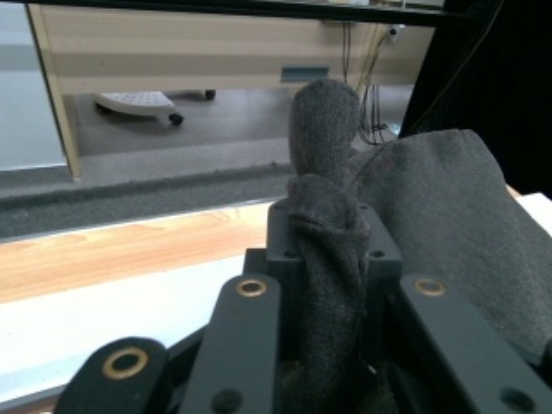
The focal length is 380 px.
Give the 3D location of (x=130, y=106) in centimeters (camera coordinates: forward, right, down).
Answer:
(163.6, -63.7, -44.1)

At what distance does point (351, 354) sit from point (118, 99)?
179.0 centimetres

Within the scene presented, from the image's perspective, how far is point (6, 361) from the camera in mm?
289

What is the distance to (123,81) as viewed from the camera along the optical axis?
1.249m

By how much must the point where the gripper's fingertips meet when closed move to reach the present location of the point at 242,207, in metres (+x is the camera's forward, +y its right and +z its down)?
(0.383, -0.055, -0.006)

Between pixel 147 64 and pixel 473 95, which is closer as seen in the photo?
pixel 147 64

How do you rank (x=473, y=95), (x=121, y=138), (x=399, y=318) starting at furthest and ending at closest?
(x=121, y=138), (x=473, y=95), (x=399, y=318)

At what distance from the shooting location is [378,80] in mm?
1638

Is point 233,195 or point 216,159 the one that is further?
point 216,159

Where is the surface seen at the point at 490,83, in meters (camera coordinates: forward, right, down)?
(1.376, 0.799, -0.460)

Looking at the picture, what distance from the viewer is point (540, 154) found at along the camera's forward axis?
1341 millimetres

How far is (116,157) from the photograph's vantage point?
1503 millimetres

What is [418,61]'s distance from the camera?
1.656m

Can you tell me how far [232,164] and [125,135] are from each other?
19.31 inches

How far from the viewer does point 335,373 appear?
0.082 m

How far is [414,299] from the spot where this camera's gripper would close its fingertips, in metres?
0.048

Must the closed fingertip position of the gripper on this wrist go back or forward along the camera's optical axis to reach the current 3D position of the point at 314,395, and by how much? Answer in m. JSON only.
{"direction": "back", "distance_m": 0.031}

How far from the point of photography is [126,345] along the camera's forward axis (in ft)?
0.200

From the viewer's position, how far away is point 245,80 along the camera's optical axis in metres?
1.416

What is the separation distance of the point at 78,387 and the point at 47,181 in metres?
1.509

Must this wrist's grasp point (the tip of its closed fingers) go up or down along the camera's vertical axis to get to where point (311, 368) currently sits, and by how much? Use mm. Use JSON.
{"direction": "down", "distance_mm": 28}

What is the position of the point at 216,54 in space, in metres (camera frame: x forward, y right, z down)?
(1.311, -0.209, -0.535)

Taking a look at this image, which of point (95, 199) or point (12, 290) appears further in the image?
point (95, 199)

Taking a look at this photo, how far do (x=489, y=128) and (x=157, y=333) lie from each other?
158.4cm

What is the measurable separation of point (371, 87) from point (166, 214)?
1090 millimetres

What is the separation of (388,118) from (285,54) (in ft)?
2.760

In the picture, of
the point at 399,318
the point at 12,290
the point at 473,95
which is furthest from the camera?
the point at 473,95
